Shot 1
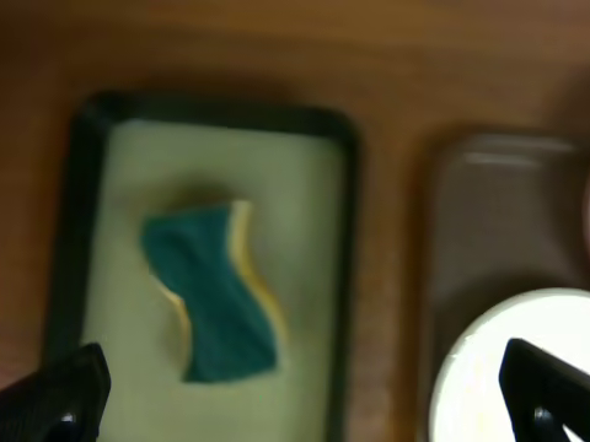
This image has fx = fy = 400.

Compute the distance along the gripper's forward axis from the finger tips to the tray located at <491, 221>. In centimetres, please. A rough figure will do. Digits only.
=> 20
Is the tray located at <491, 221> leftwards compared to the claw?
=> No.
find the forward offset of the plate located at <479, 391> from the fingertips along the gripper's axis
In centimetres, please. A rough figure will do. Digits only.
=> 13
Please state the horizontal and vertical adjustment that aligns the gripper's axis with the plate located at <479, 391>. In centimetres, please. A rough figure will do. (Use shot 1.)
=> right: 13; down: 17
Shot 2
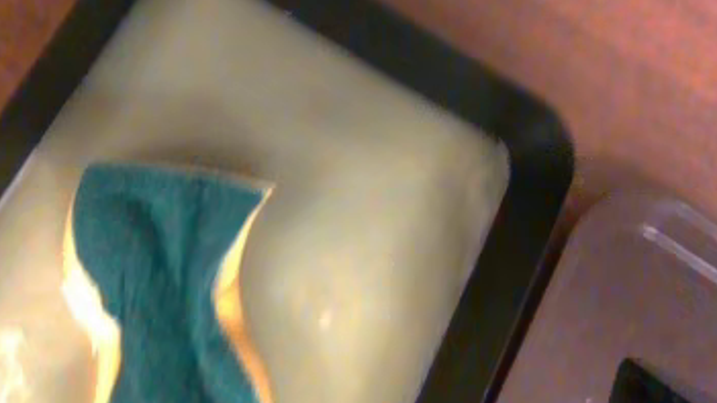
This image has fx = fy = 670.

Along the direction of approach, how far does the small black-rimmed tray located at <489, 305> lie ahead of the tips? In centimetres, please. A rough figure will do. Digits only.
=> 13
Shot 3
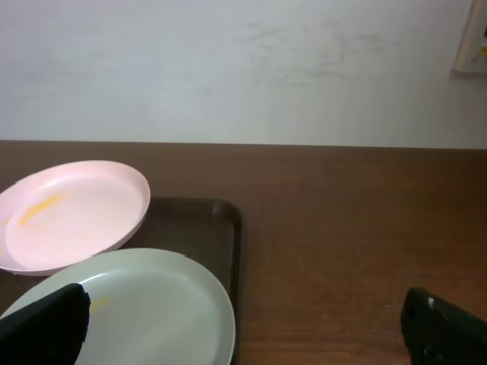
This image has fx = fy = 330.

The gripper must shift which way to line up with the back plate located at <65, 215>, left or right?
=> left
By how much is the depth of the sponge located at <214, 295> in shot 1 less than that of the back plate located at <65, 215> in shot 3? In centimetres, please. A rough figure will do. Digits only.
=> 15
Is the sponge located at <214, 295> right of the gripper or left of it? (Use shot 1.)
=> left
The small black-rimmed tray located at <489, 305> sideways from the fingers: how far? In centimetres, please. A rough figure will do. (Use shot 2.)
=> right: 8
